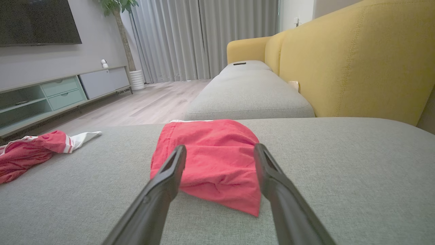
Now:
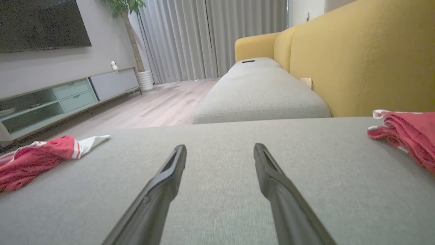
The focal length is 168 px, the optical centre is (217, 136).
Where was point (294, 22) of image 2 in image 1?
[284, 27]
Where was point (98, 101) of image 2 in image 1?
[87, 99]
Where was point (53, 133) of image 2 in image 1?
[40, 131]
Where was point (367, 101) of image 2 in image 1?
[348, 103]
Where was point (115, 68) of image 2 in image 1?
[105, 66]
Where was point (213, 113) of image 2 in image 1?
[204, 112]
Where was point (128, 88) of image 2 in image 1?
[119, 87]
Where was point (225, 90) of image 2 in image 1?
[216, 90]
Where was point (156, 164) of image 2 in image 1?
[148, 157]
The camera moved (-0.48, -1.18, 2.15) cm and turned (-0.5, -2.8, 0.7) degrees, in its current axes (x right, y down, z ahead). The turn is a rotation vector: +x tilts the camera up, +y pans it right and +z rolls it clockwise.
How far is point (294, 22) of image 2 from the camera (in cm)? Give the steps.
Match in image 1: (284, 27)
Lens distortion: small
Without the rotation = (284, 27) rotated by (0.5, 2.8, -0.7) degrees = (293, 22)
Disparity in x = 293 - 294 = -1 px, too small to triangulate
Depth: about 252.5 cm
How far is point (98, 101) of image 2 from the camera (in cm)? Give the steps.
Match in image 1: (87, 99)
Lens distortion: small
Without the rotation = (87, 99) rotated by (0.5, 2.8, -0.7) degrees = (99, 100)
Disparity in x = 99 - 98 = 1 px, too small to triangulate
Depth: about 222.0 cm
